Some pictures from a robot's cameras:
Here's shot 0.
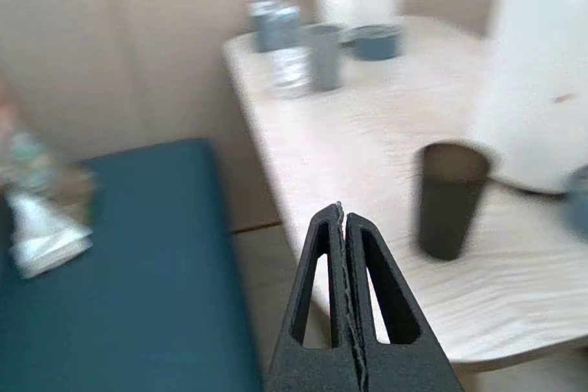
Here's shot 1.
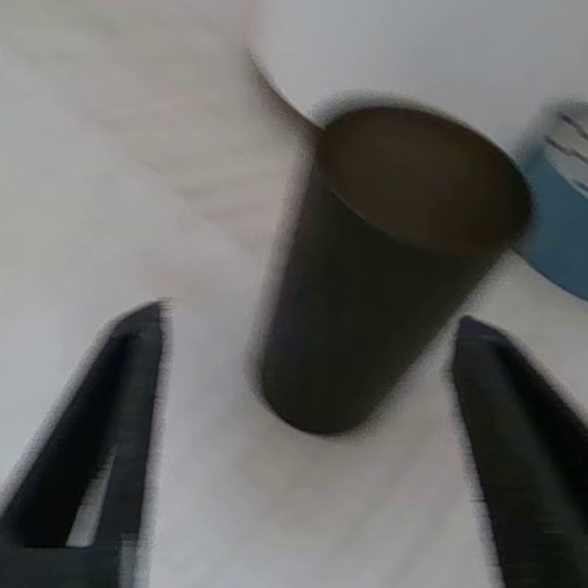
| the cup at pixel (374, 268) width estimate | 6.3 centimeters |
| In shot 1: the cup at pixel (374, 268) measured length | 12.8 centimeters |
